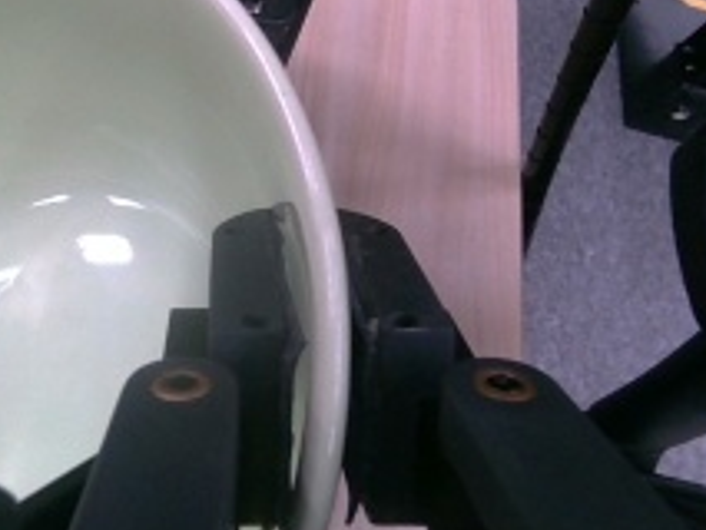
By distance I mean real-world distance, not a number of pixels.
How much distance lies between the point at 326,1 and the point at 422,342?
220mm

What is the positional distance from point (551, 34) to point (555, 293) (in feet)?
1.44

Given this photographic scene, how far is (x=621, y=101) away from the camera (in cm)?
120.4

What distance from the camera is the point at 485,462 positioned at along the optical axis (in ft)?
0.21

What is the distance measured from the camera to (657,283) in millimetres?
1088

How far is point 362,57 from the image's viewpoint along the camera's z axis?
265 millimetres

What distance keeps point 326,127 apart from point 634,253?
937mm

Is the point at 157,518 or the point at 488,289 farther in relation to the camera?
the point at 488,289

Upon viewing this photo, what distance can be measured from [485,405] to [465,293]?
175mm

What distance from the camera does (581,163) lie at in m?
1.13

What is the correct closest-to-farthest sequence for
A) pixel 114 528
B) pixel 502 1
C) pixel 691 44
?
pixel 114 528 → pixel 502 1 → pixel 691 44

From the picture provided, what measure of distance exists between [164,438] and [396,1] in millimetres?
250

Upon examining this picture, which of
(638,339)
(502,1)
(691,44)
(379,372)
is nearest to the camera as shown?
(379,372)

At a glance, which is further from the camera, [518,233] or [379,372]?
[518,233]

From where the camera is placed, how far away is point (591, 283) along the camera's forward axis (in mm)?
1050

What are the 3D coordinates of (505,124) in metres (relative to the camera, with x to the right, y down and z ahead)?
(0.055, -0.052, 0.275)

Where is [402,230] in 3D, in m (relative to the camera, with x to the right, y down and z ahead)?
(0.015, -0.012, 0.243)

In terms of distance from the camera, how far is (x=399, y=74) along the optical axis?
26.7 cm

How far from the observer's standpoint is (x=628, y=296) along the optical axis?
1062mm

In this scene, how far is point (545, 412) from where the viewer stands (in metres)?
0.07

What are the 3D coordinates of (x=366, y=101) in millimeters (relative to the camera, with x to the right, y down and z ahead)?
(4, -59, 258)
